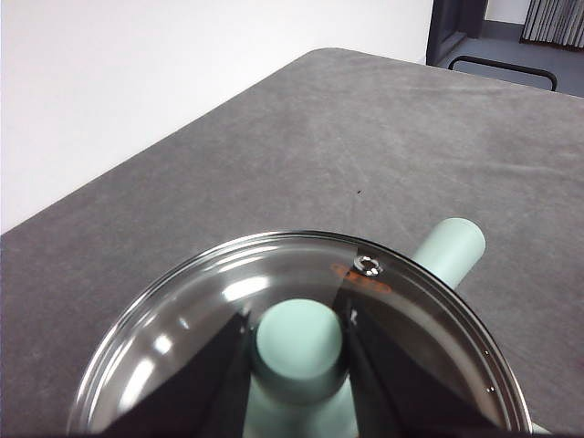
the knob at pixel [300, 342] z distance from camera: 12 centimetres
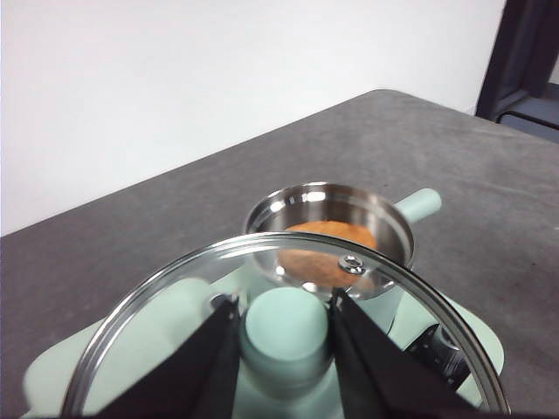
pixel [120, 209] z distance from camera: 62 centimetres
